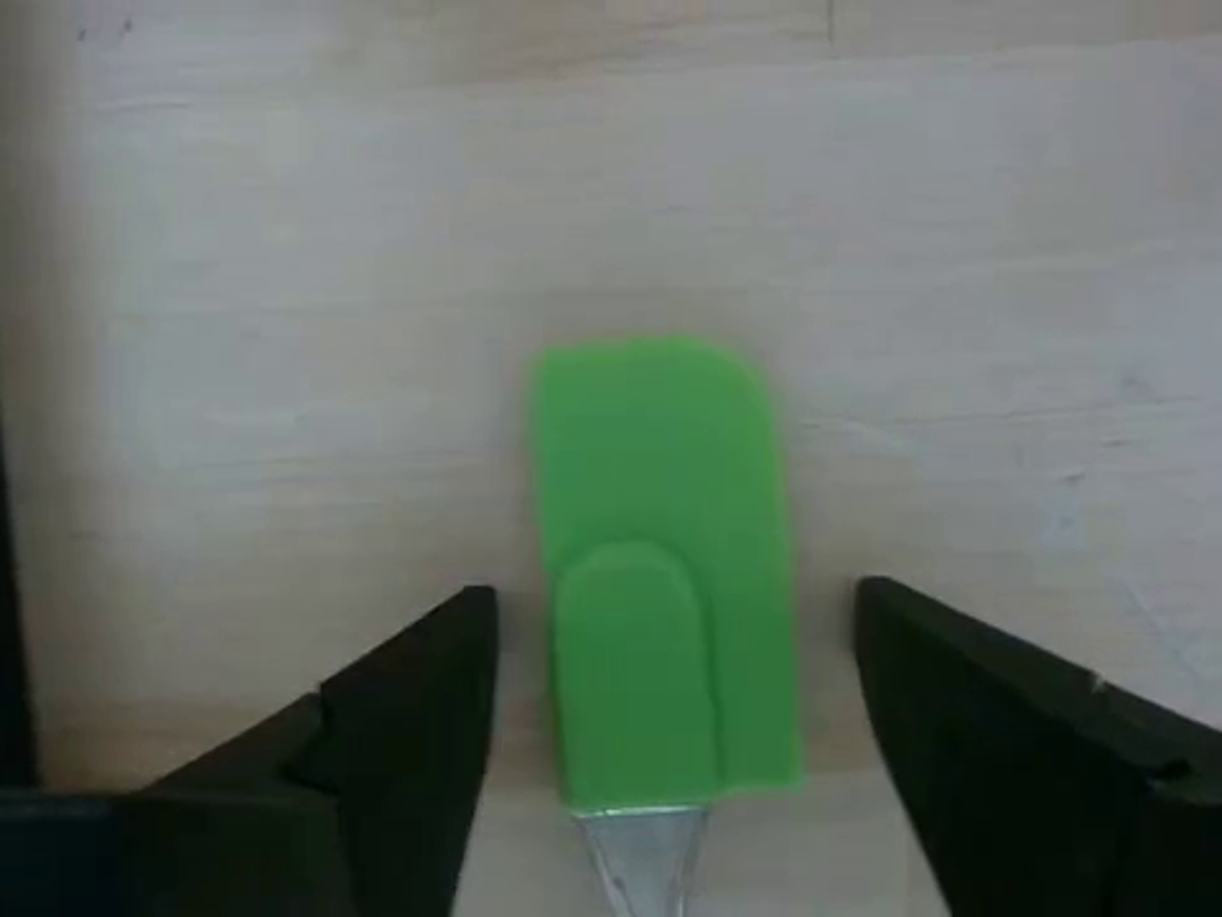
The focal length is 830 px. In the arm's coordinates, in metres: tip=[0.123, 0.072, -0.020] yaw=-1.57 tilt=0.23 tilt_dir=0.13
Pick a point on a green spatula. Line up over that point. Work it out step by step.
Green spatula: at (655, 457)
Where the gripper would land: (668, 610)
Error right in the image ≈ -0.003 m
Error up in the image ≈ 0.021 m
Image right, in the arm's axes = (cos(yaw), sin(yaw)) = (cos(-1.57), sin(-1.57)) = (0.001, -1.000)
Image up, in the arm's axes = (-sin(yaw), cos(yaw)) = (1.000, 0.001)
Move = error right × image right + error up × image up = -0.003 × (0.001, -1.000) + 0.021 × (1.000, 0.001) = (0.021, 0.003) m
Goal = tip + move = (0.123, 0.072) + (0.021, 0.003) = (0.144, 0.075) m
Distance to move = √(0.021² + 0.003²) = 0.021 m
Lined up already (within 0.02 m)? 0.021 ≥ 0.02, so no
